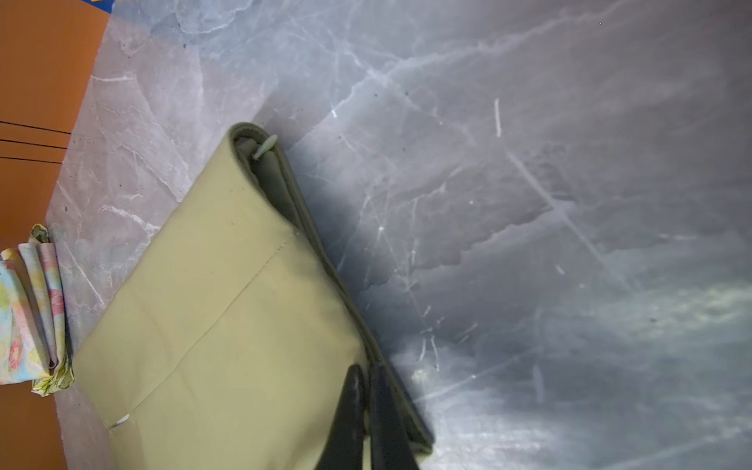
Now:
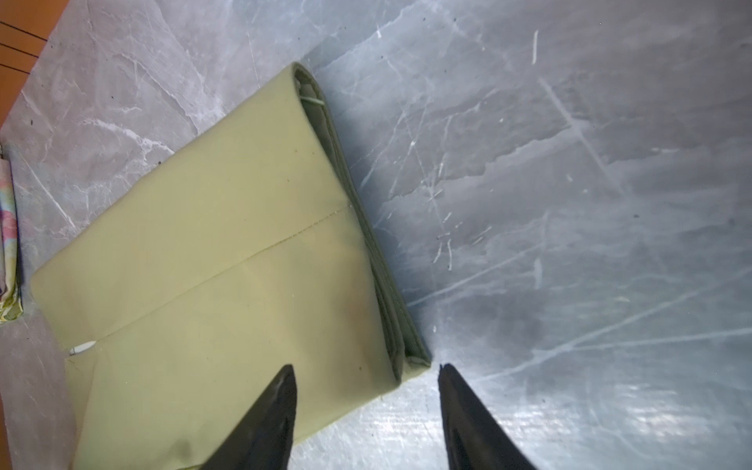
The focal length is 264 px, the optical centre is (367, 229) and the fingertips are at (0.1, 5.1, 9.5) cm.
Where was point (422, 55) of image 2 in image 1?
[379, 133]
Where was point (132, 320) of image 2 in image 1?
[153, 388]
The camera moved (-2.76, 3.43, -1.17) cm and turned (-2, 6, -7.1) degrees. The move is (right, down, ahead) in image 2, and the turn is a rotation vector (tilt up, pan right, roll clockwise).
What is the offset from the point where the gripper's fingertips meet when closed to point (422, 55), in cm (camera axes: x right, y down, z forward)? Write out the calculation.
Match in image 1: (379, 133)
Lens distortion: small, but non-square pixels can throw off triangulation
Depth ≈ 12.4 cm
Right of the camera ≈ 2.6 cm
Down from the camera ≈ -7.6 cm
From the fingertips = (right, down, depth) - fingertips = (2.6, -7.6, 12.4) - (0.1, 5.1, 9.5) = (2.5, -12.7, 2.9) cm
Between the fingers? no
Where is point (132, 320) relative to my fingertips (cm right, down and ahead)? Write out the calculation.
Match in image 1: (153, 388)
Lens distortion: small, but non-square pixels can throw off triangulation
Depth ≈ 20.6 cm
Right of the camera ≈ -18.4 cm
Down from the camera ≈ 6.7 cm
From the fingertips = (right, down, depth) - fingertips = (-18.4, 6.7, 20.6) - (0.1, 5.1, 9.5) = (-18.5, 1.6, 11.1) cm
Between the fingers? no
